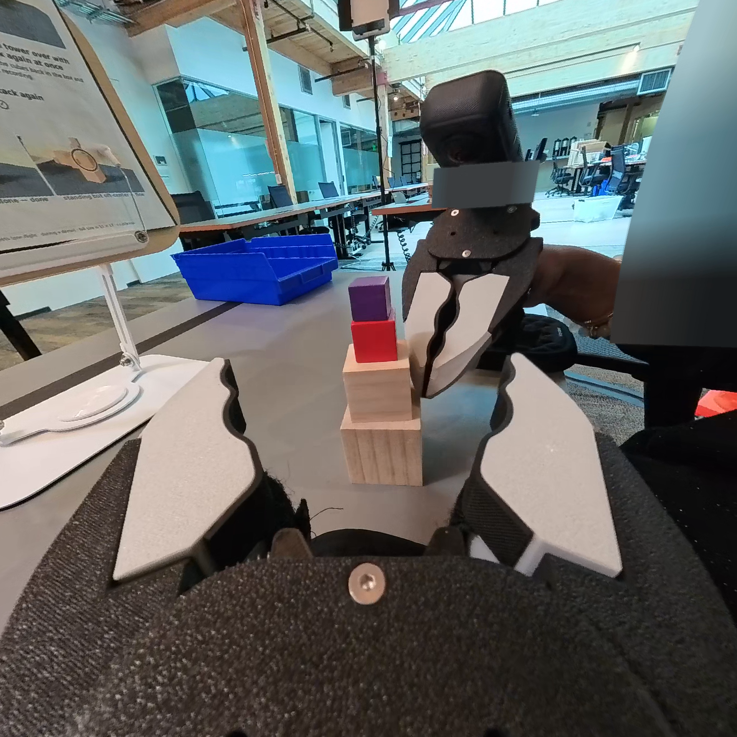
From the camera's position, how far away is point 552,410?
90 millimetres

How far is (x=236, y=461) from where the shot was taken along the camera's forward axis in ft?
0.25

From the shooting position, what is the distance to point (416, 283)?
0.23 m

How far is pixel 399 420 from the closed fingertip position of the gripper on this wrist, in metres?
0.07

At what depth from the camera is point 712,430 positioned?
220 mm

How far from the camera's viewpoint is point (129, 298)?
384.3cm

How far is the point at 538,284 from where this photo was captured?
248mm

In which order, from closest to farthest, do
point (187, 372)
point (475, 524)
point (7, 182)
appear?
point (475, 524), point (7, 182), point (187, 372)

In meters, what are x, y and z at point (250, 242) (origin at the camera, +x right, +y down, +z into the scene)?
(-0.310, -0.329, 0.810)

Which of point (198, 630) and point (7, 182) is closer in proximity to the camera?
point (198, 630)

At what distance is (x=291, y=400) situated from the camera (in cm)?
31.8

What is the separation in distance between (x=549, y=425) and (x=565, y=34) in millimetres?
7783

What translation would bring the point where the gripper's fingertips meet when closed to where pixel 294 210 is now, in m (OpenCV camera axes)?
(-0.685, -1.448, 2.707)

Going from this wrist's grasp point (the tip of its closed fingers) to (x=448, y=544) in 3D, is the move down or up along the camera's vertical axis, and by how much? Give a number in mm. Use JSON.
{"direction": "down", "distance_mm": 41}

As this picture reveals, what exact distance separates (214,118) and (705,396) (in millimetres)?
6495

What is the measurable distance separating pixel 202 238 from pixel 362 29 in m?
1.68

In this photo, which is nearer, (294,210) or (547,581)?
(547,581)

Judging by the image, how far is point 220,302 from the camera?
0.68m

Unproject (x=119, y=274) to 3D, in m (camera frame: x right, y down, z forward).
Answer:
(-3.414, -1.289, 4.247)

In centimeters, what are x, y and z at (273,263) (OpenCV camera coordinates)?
(-24.5, -27.1, 80.1)

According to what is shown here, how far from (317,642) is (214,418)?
6.4 centimetres

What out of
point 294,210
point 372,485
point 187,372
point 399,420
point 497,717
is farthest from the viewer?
point 294,210

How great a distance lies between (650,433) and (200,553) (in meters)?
0.33

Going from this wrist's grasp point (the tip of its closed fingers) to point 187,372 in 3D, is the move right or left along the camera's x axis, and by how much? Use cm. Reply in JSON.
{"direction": "left", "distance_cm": 22.9}

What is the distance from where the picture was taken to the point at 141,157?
13.59 inches

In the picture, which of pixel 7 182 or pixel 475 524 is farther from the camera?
pixel 7 182

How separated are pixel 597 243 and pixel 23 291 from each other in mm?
6545
